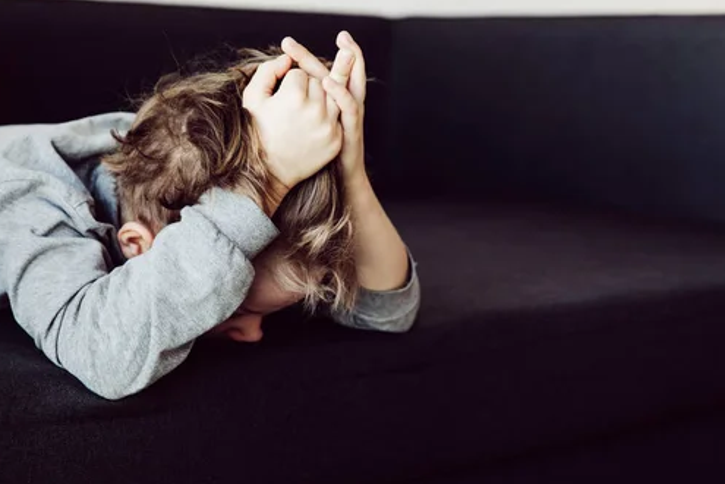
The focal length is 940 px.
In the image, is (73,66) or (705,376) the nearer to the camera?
(705,376)

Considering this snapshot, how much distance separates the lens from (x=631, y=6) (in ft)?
6.54

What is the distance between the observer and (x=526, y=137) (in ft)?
5.63

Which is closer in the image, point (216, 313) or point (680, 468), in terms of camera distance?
point (216, 313)

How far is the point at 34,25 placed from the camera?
1.38 meters

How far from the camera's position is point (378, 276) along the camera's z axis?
93 cm

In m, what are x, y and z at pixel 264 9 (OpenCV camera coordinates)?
(-0.17, -0.40, 1.62)

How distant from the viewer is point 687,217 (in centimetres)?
154

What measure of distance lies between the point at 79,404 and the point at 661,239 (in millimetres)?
923

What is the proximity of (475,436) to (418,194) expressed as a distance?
2.97 feet

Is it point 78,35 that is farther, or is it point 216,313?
point 78,35

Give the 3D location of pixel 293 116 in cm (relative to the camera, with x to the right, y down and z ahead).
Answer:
(-6, -10, 76)

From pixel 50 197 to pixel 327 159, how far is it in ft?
0.85

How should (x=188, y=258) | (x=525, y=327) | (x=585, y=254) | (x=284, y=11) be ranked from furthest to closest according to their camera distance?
1. (x=284, y=11)
2. (x=585, y=254)
3. (x=525, y=327)
4. (x=188, y=258)

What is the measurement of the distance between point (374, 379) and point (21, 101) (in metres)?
0.79

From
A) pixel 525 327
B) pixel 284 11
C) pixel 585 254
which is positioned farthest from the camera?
pixel 284 11

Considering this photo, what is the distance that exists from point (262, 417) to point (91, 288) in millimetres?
191

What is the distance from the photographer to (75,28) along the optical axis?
55.5 inches

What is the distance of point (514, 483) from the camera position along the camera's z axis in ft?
3.45

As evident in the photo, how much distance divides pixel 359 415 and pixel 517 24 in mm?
1039

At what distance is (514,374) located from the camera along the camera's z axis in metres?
0.99

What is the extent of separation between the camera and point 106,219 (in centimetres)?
93

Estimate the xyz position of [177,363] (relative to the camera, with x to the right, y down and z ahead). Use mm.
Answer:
(-152, 99, 766)
